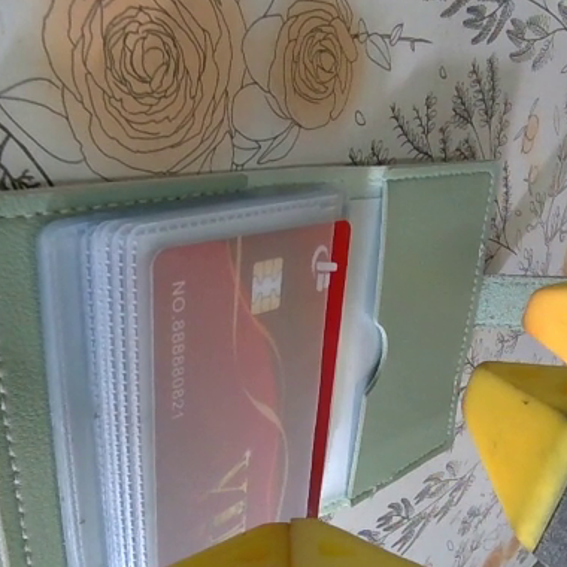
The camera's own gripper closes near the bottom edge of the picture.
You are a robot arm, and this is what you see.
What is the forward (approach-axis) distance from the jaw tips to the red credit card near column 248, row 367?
4 centimeters
